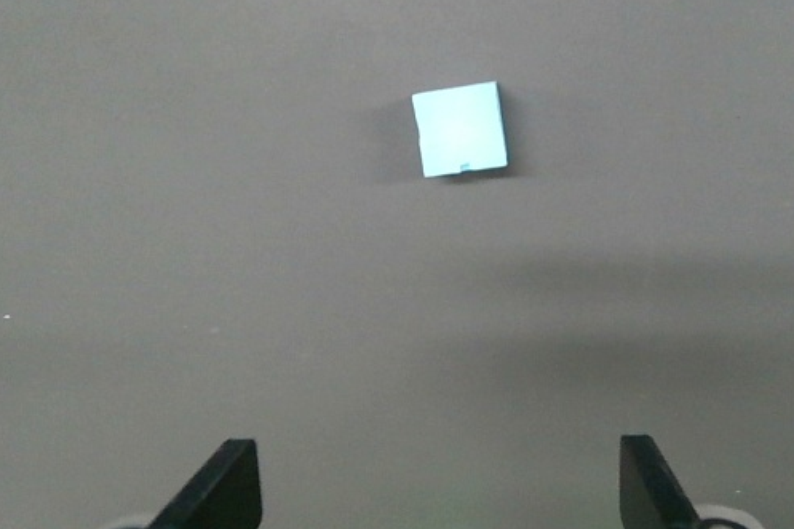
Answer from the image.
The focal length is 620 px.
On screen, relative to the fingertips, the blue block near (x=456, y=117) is higher.
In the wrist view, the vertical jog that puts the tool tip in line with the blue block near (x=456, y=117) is 0.127 m up.
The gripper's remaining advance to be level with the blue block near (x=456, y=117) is 0.292 m.
